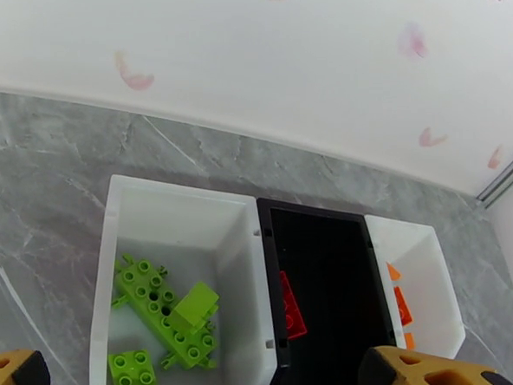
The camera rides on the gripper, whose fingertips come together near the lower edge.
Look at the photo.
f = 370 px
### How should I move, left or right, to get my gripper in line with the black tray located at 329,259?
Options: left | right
right

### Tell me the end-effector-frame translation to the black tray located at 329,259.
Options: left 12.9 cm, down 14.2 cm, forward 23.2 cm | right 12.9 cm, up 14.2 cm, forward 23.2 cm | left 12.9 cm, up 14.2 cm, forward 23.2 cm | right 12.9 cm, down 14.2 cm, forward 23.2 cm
right 12.9 cm, down 14.2 cm, forward 23.2 cm

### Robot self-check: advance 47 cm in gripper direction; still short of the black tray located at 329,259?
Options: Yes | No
No

